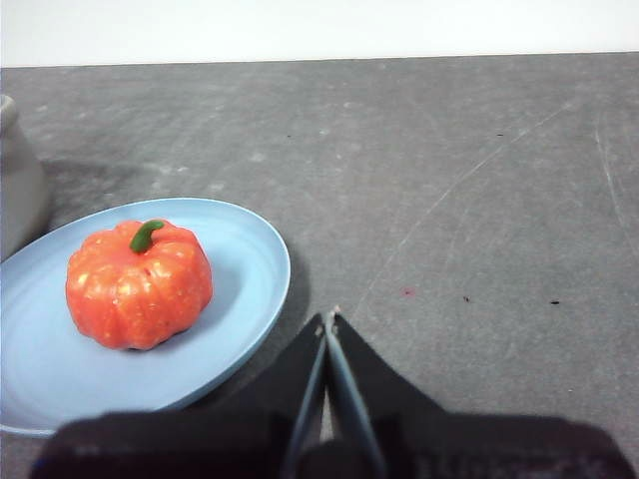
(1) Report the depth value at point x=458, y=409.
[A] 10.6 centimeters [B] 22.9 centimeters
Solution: [B]
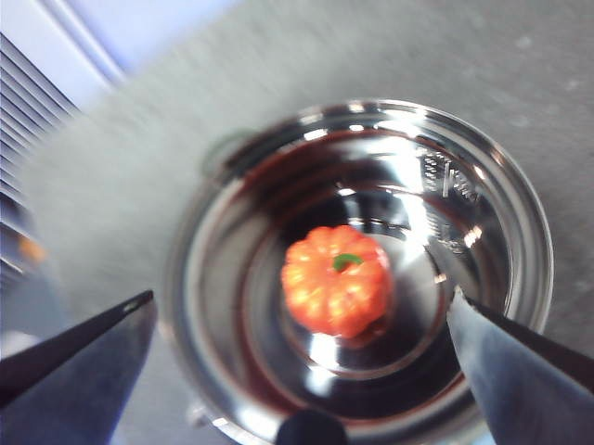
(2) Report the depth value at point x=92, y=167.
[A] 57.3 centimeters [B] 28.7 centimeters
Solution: [A]
